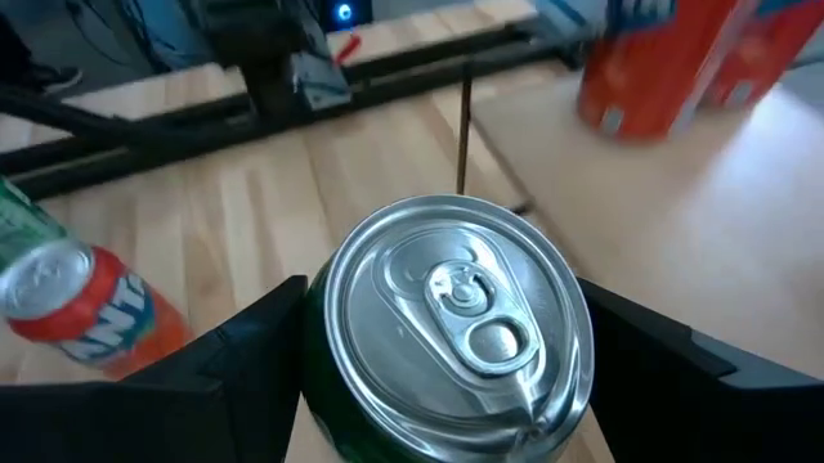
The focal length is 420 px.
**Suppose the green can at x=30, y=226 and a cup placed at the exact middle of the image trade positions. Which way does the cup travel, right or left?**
left

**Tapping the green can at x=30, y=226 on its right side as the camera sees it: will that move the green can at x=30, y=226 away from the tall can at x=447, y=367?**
yes

